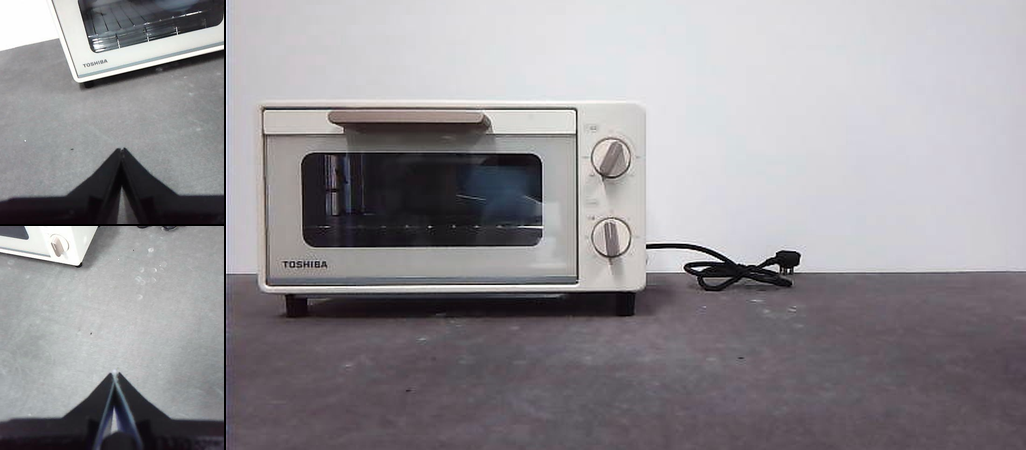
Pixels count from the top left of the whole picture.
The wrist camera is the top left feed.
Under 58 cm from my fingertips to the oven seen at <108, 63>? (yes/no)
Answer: yes
